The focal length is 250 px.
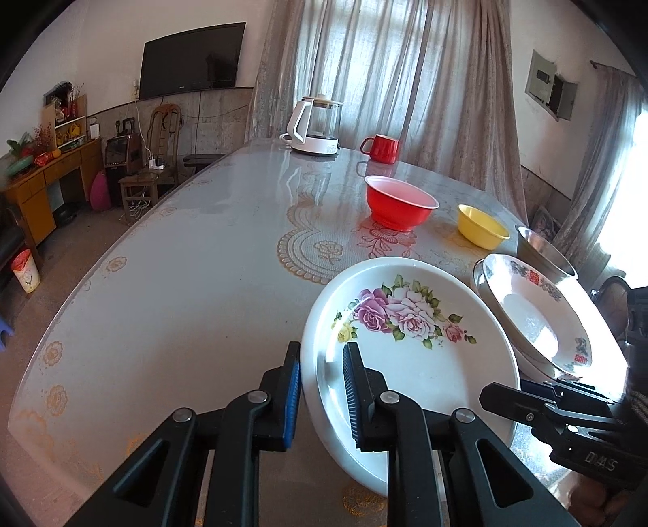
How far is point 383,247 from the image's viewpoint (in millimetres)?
296

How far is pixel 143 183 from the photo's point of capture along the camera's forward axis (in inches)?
55.93

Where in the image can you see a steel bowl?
(543,251)

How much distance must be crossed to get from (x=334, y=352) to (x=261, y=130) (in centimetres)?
194.8

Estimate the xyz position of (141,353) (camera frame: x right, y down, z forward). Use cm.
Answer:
(-12.7, 4.9, 13.6)

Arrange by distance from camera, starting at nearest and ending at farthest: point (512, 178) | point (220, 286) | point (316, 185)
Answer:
point (220, 286), point (316, 185), point (512, 178)

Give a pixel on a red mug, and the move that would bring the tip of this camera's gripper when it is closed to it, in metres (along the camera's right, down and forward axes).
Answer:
(381, 148), offset (0.183, -0.450, 0.542)

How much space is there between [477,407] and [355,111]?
1911 mm

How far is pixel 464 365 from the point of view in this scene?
150 mm

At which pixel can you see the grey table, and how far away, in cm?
(182, 284), 19.3 cm

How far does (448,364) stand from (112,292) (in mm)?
284

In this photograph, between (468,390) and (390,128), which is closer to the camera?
(468,390)

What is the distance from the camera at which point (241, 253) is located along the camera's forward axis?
0.239 meters

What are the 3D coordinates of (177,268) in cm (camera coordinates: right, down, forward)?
(-13.5, -1.4, 20.6)

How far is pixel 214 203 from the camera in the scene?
0.316 meters

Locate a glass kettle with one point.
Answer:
[314,126]

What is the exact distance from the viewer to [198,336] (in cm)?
16.0

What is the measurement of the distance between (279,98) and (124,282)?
6.112 feet

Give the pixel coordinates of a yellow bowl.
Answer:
[482,225]

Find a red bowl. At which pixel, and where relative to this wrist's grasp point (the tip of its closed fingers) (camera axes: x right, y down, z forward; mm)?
[401,203], offset (101, -136, 162)

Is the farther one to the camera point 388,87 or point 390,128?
point 390,128

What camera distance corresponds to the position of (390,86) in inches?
52.53

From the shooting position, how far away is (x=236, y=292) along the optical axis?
0.199m
